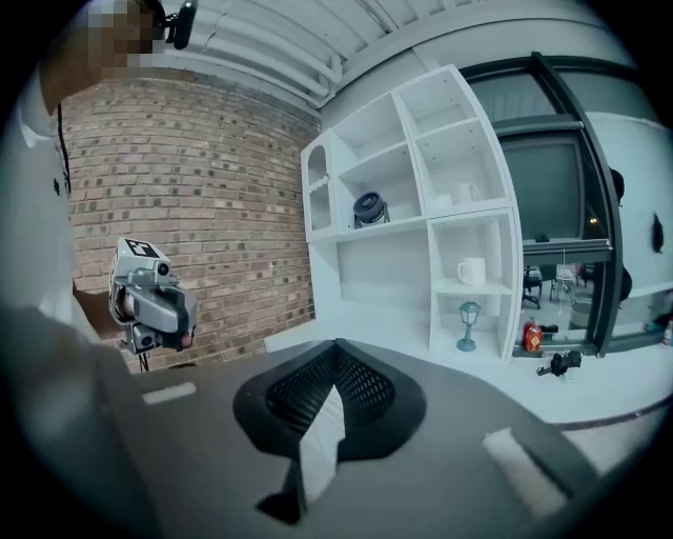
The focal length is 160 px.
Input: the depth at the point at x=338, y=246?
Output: 120.1 centimeters
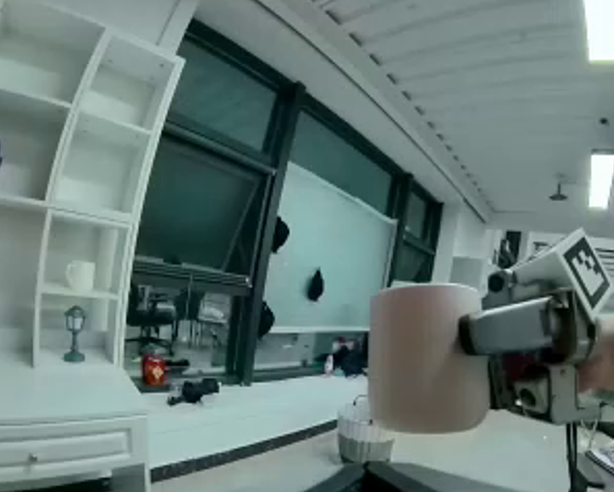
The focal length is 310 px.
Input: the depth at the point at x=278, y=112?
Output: 235.4 centimeters
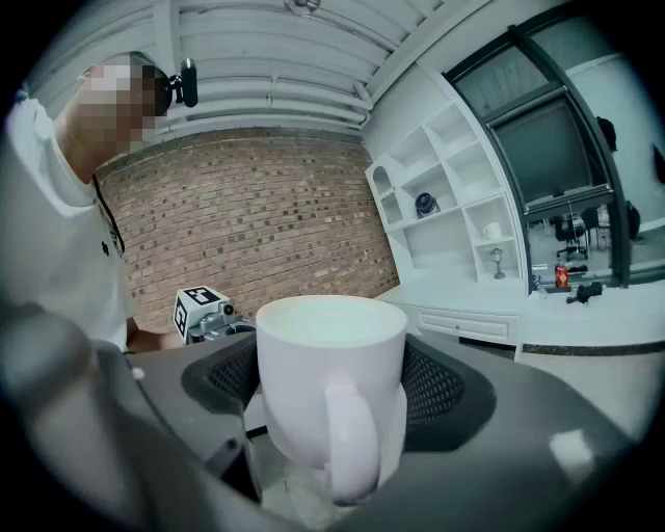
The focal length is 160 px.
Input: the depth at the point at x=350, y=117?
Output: 129.0 centimeters
